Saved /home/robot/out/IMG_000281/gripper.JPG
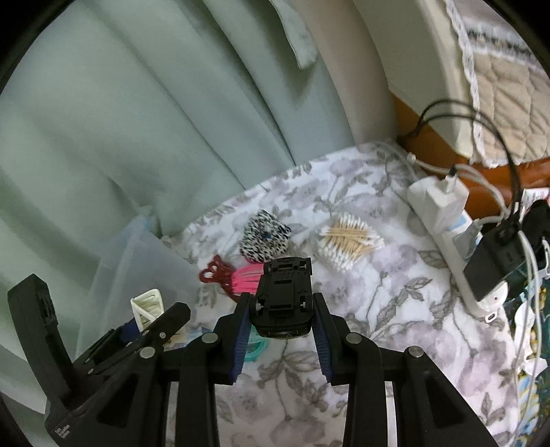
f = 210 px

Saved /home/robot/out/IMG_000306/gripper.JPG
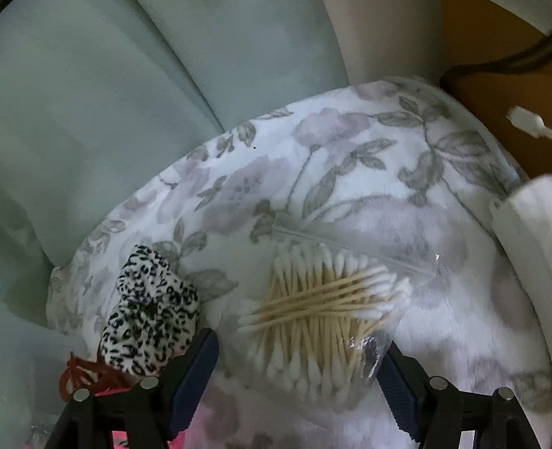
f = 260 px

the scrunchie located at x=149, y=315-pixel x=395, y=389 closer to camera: Pixel x=395, y=389.
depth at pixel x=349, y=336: 0.106 m.
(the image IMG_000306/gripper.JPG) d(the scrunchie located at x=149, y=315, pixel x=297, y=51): 0.230 m.
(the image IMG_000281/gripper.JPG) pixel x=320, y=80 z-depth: 0.262 m.
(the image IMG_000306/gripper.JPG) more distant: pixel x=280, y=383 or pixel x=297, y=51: Pixel x=297, y=51.
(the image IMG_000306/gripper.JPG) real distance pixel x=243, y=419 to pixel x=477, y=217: 0.174 m.
